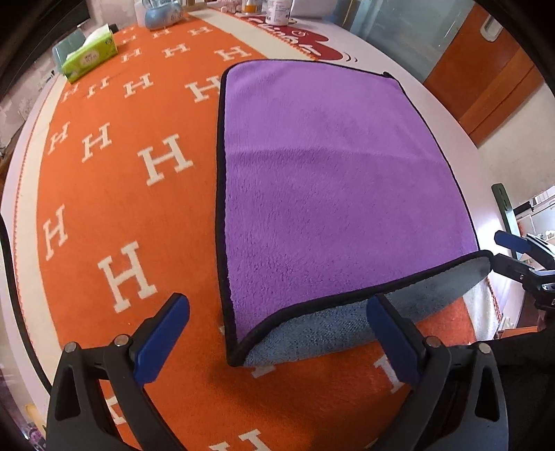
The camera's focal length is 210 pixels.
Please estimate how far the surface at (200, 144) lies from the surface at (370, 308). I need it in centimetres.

The distance is about 18.6 centimetres.

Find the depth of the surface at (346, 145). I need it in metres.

Approximately 0.187 metres.

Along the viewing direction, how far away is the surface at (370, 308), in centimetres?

Around 10.5 centimetres.

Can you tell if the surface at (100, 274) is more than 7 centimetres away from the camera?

yes

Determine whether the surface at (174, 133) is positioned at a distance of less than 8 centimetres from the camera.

no

